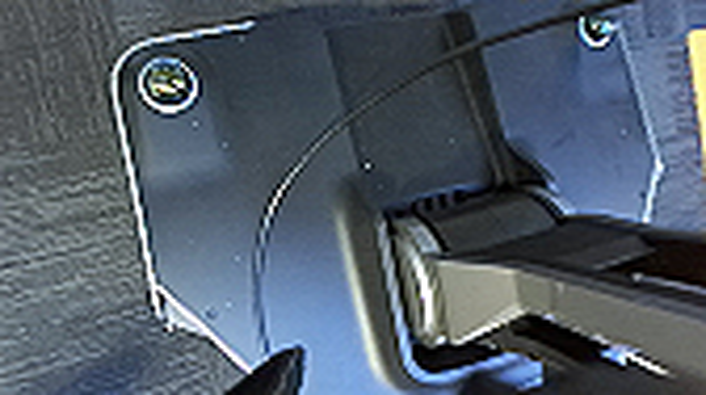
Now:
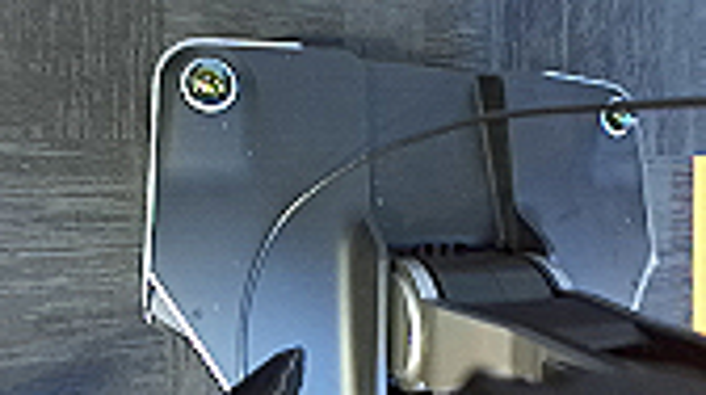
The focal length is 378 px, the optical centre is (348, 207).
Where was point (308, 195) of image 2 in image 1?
[294, 174]
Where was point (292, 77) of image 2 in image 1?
[251, 58]
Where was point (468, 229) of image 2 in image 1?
[464, 175]
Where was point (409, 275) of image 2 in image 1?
[409, 234]
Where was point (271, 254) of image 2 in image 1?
[270, 241]
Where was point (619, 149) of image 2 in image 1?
[604, 58]
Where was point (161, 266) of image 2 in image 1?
[165, 275]
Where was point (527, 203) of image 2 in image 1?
[518, 137]
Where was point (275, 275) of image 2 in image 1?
[279, 261]
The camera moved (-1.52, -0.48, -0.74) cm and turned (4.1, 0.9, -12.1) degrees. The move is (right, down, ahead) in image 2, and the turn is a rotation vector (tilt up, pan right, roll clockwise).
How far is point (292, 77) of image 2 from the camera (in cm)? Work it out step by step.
In image 1: (251, 58)
Lens distortion: small
Corrected for the turn = (251, 58) rotated by (-4.1, -0.9, 12.1) degrees = (277, 71)
Parallax in x = 277 − 292 = -15 px
Pixels from centre = 277 − 348 = -71 px
Depth = (focal length × move right − pixels from centre × move ahead) / parallax = (378 × (-1.52) − (-71) × (-0.74)) / (-15) = (-574.56 − 52.54) / (-15) = -627.1 / (-15) = 41.8 cm
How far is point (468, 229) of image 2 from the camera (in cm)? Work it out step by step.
In image 1: (464, 175)
Lens distortion: small
Corrected for the turn = (464, 175) rotated by (-4.1, -0.9, 12.1) degrees = (459, 226)
Parallax in x = 459 − 468 = -9 px, too small to triangulate
Depth by eye ≈ 48.4 cm
